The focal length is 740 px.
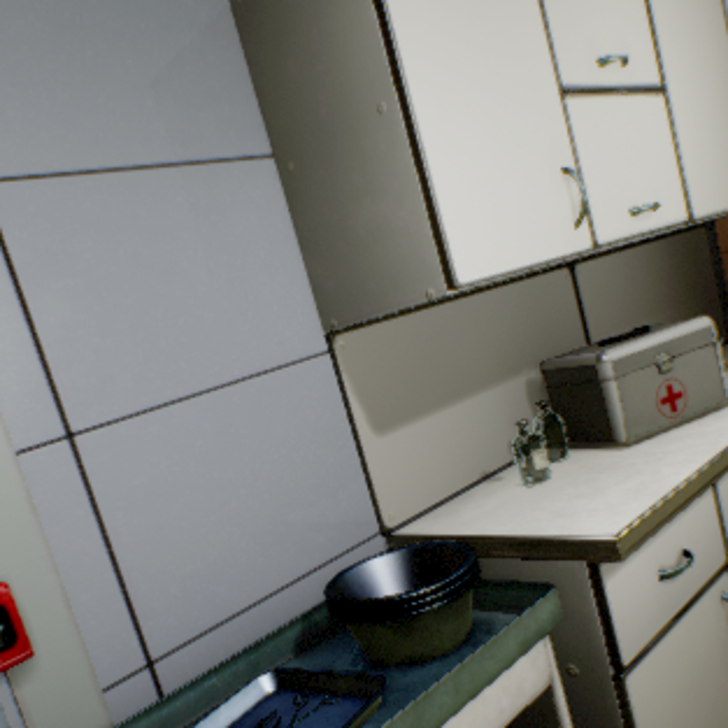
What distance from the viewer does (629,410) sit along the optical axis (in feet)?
7.13

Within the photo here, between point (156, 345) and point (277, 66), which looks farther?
point (277, 66)

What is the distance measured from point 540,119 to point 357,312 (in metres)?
0.65

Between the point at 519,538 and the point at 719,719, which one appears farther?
the point at 719,719

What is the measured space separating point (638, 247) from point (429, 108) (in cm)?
177

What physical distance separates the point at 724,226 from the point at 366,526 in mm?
2617

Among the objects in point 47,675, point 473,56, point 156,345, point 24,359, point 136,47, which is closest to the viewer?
point 47,675

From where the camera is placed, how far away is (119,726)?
1291 millimetres

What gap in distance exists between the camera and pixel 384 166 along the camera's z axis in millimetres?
1666

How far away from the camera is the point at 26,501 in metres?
1.29

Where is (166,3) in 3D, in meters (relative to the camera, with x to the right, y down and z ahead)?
(-0.45, -0.78, 1.75)

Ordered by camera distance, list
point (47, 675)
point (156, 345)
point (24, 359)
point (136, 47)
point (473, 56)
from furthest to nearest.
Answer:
point (473, 56) > point (136, 47) > point (156, 345) > point (24, 359) > point (47, 675)

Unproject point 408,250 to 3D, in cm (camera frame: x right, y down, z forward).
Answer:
(9, -23, 167)

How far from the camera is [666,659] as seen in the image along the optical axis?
168 centimetres

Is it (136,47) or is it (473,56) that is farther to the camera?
(473,56)

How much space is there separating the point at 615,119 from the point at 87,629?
1879mm

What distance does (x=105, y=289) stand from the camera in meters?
1.51

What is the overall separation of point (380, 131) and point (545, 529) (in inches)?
36.3

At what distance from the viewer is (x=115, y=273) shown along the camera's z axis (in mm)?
1530

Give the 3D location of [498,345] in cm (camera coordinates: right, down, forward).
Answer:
(41, -4, 240)

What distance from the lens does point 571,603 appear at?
5.18 feet

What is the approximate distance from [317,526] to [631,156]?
1360mm

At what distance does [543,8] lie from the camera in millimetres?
2020
